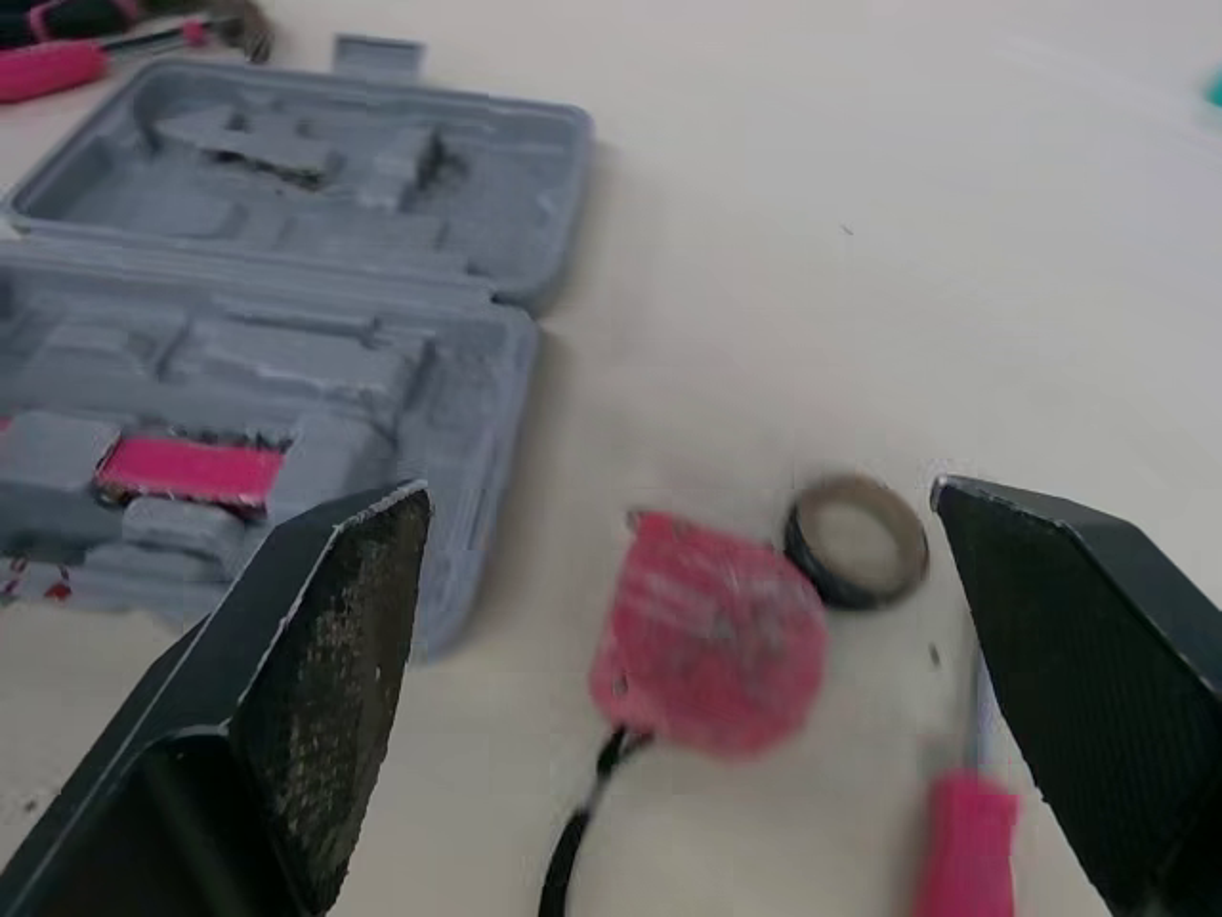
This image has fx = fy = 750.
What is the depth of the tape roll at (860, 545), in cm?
22.0
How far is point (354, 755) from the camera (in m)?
0.072
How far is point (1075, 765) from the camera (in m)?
0.071
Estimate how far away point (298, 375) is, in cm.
24.0
